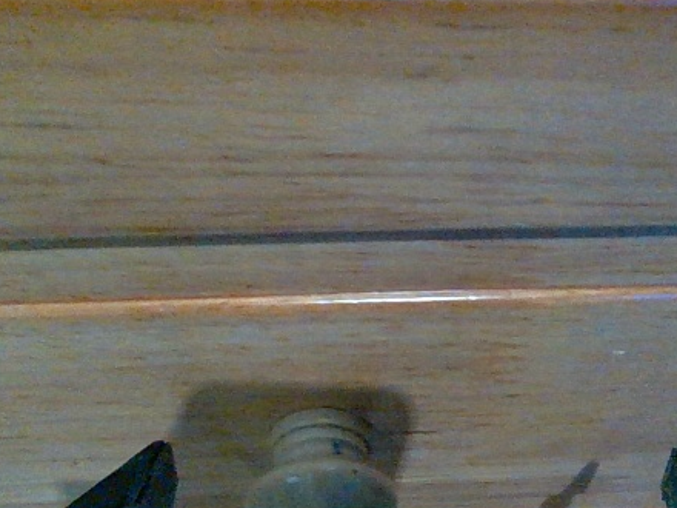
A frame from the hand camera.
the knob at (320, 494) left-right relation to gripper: left
